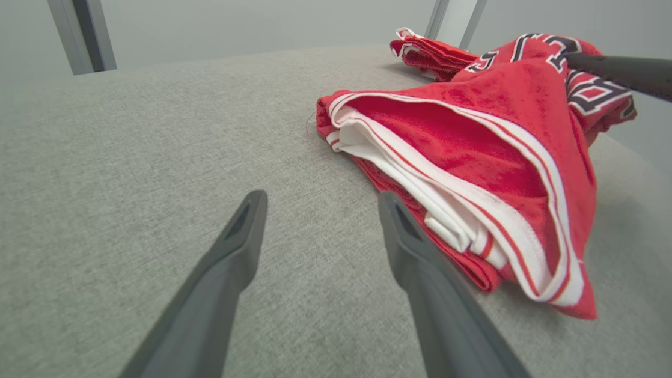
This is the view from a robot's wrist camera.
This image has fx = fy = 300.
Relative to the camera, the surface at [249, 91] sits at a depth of 9.8 inches.
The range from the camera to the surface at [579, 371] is 5.1 inches.
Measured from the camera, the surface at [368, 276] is 5.6 inches away.
